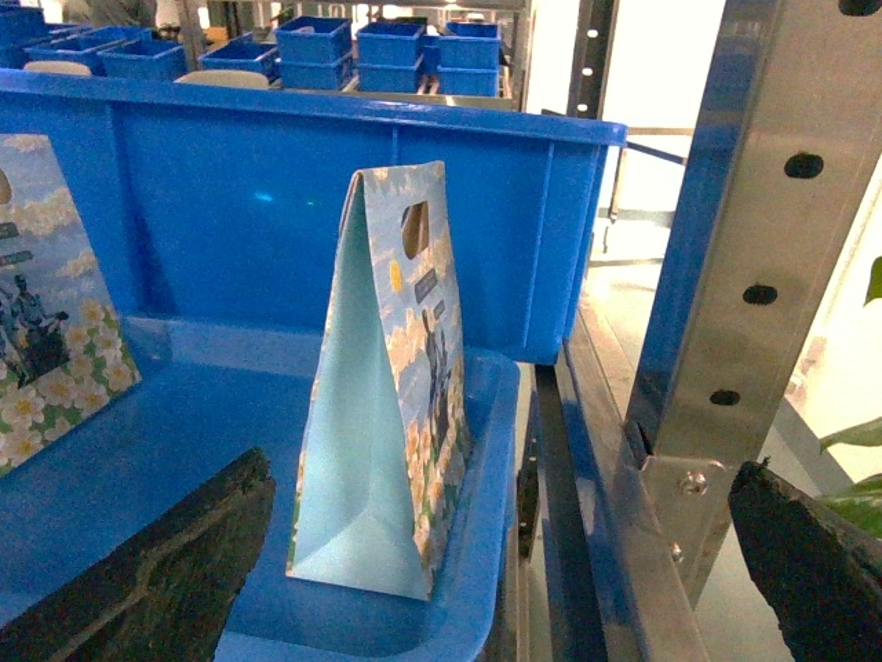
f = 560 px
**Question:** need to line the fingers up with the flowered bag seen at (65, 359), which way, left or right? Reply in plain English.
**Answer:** The side of the gripper that the flowered bag seen at (65, 359) is on is the left.

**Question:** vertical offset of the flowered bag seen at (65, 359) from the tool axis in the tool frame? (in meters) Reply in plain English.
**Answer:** In the gripper's own frame, the vertical correction needed to align with the flowered bag seen at (65, 359) is 0.098 m down.

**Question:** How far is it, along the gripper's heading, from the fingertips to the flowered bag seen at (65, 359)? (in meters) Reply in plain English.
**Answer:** Ignoring sideways offset, the flowered bag seen at (65, 359) is ahead of the fingertips along the gripper's pointing direction by 0.191 m.

